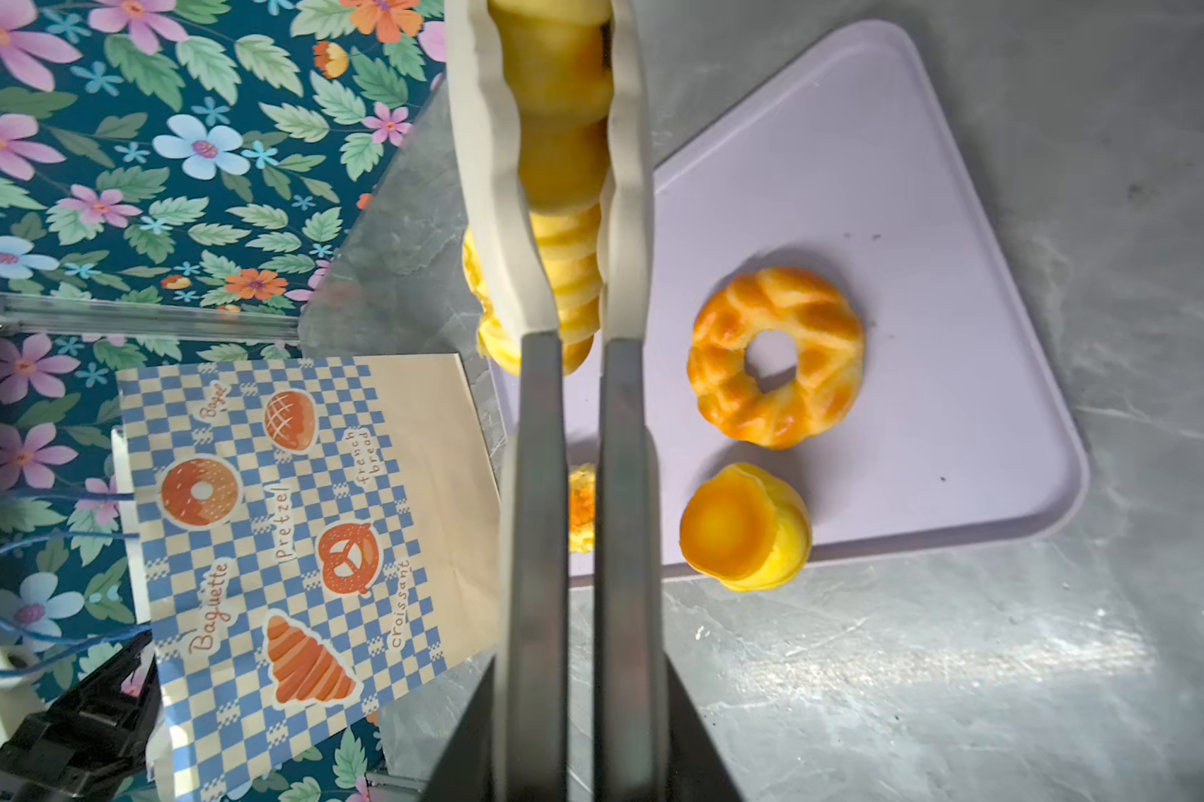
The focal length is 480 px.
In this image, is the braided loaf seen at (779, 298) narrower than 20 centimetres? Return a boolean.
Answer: True
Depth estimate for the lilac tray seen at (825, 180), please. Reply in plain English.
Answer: Somewhere near 28.1 centimetres.
